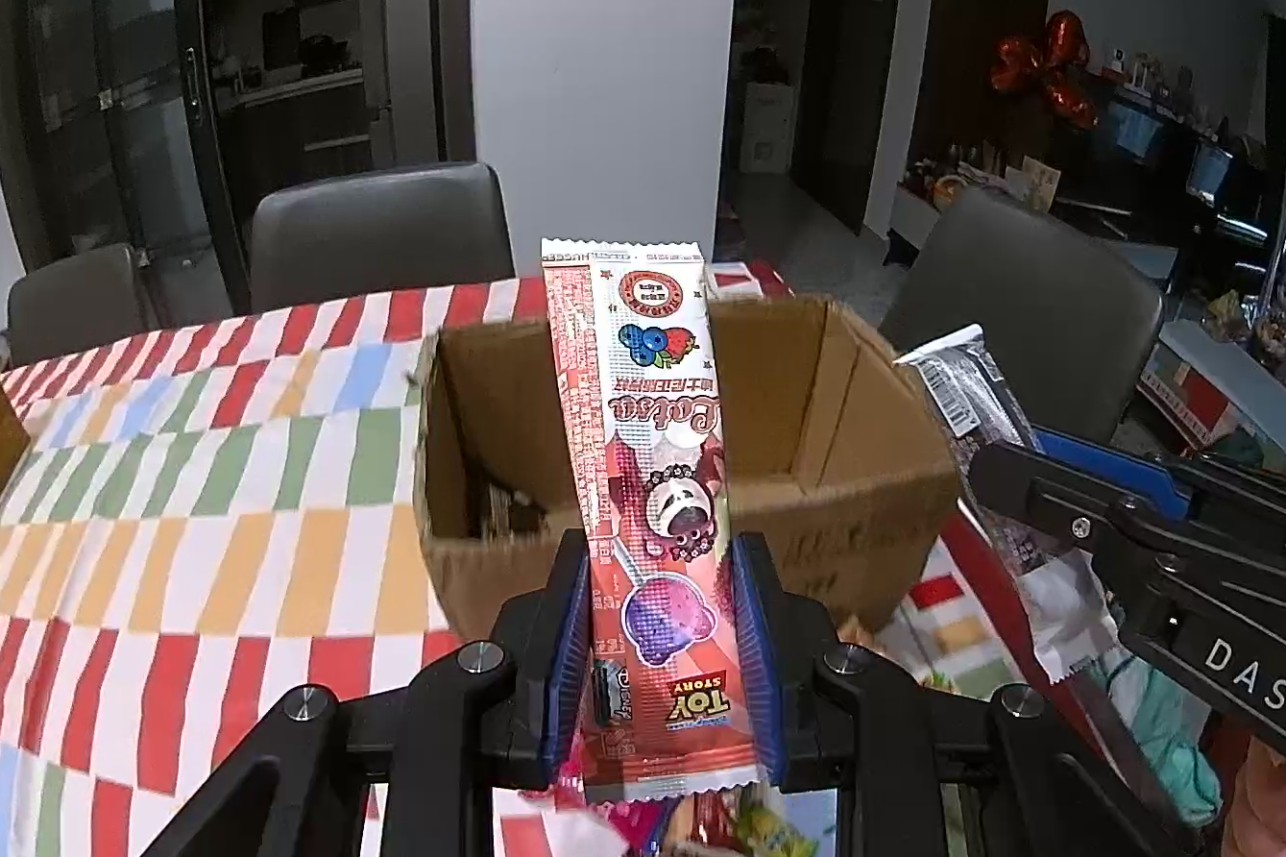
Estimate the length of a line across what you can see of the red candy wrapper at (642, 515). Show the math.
Physical size ≈ 2.8 cm
Edge pixels: (583, 521), (726, 509)
Apparent size = √((726 − 583)² + (521 − 509)²) = 144 px
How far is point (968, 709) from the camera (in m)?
0.068
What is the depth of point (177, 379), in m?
0.487
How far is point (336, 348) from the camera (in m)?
0.539
